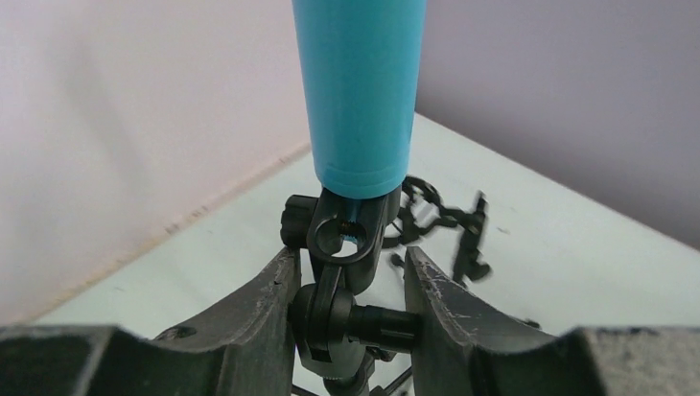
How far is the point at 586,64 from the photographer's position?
602 mm

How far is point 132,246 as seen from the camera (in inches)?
22.66

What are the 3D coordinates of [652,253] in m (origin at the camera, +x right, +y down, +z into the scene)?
(0.427, 0.078, 0.564)

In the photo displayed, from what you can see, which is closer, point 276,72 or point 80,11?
point 80,11

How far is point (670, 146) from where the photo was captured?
57.7cm

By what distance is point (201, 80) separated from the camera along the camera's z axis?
21.04 inches

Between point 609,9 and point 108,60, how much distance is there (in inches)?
24.65

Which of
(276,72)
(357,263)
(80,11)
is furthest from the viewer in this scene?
(276,72)

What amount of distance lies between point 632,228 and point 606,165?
115 millimetres

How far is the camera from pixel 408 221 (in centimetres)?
36.2

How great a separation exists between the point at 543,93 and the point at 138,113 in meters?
0.600

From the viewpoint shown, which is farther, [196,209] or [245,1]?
[196,209]

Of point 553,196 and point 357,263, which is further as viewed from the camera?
point 553,196

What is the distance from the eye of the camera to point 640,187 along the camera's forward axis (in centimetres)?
63.5

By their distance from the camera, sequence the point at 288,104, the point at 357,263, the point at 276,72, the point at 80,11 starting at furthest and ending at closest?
the point at 288,104 → the point at 276,72 → the point at 80,11 → the point at 357,263

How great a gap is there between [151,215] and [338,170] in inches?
20.85

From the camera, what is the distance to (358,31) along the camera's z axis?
0.303ft

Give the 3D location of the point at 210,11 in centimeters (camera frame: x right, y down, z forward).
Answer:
(-16.6, -22.2, 49.7)

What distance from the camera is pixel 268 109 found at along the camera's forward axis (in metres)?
0.646

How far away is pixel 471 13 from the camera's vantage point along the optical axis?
0.689 m

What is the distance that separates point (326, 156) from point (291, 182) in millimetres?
553

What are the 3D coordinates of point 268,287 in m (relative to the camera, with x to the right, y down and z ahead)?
(-0.020, 0.022, 0.102)

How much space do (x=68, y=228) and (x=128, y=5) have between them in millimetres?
268
